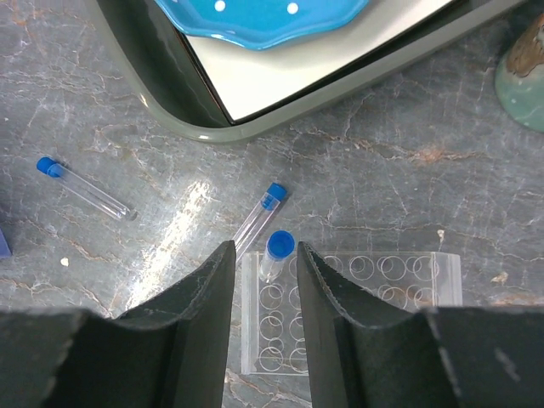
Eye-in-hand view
### is the cap at pixel (280, 246) too wide for a gripper opening of 1.4 inches?
a. Yes
b. No
b.

### From the glossy blue plate at pixel (256, 25), in which camera directions and by how much does the cap at pixel (280, 246) lie? Left/right, up/down, forward/back please.
a. right: 0.6 inches, up: 5.3 inches, back: 1.9 inches
b. right: 0.6 inches, down: 5.3 inches, back: 1.9 inches
b.

